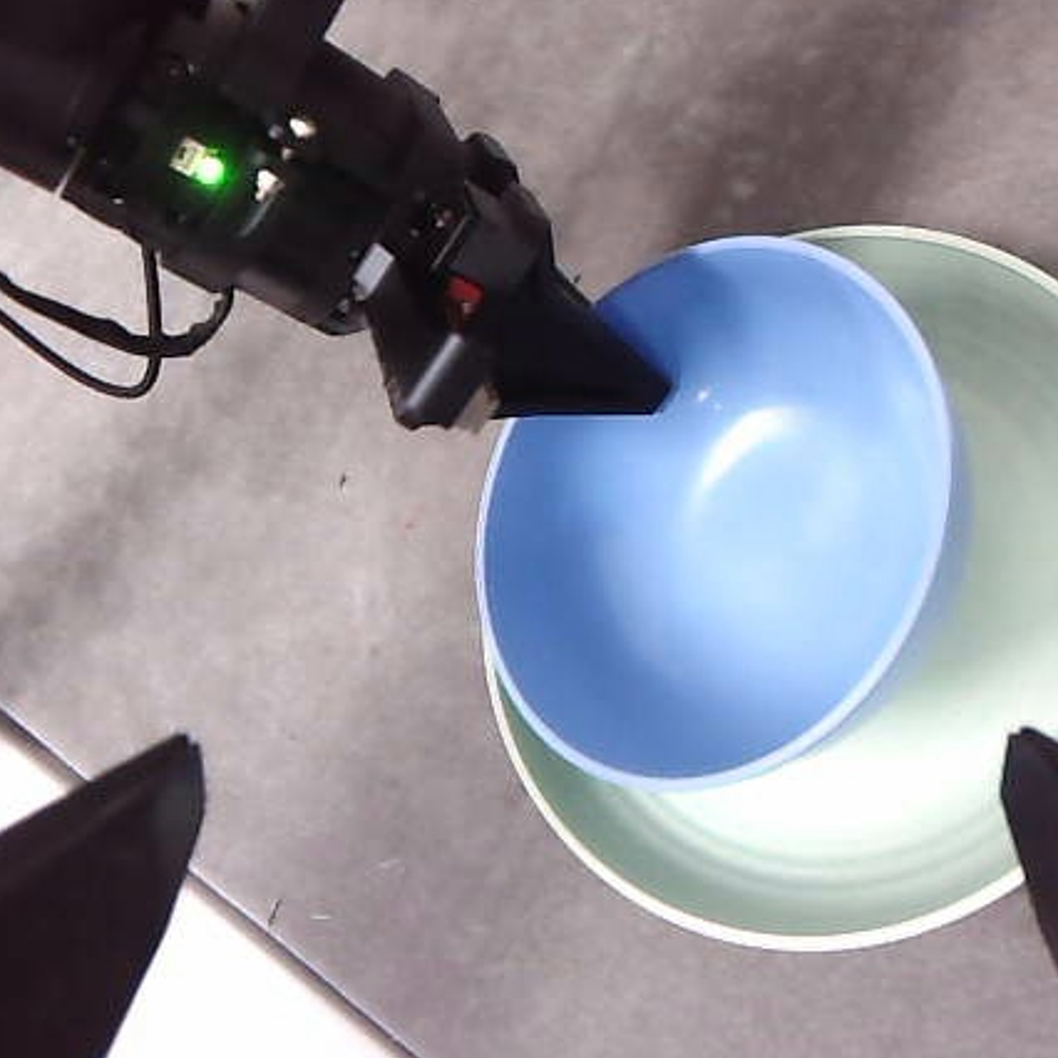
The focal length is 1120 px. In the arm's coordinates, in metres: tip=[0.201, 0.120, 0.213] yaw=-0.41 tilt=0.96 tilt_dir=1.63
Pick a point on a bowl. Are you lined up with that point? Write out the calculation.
Bowl: pixel (718, 517)
Where the gripper would land, going straight down: (1034, 923)
Offset right in the image ~ -0.067 m
Offset up in the image ~ 0.112 m
Image right, in the arm's axes = (cos(yaw), sin(yaw)) = (cos(-0.41), sin(-0.41)) = (0.917, -0.399)
Image up, in the arm's axes = (-sin(yaw), cos(yaw)) = (0.399, 0.917)
Move = offset right * image right + offset up * image up = -0.067 * (0.917, -0.399) + 0.112 * (0.399, 0.917) = (-0.017, 0.129) m
Target = tip + move = (0.201, 0.120) + (-0.017, 0.129) = (0.184, 0.249) m
Length of the move = sqrt((-0.017)**2 + 0.129**2) = 0.130 m
Lined up (within 0.02 m)? 0.130 >= 0.02, so no
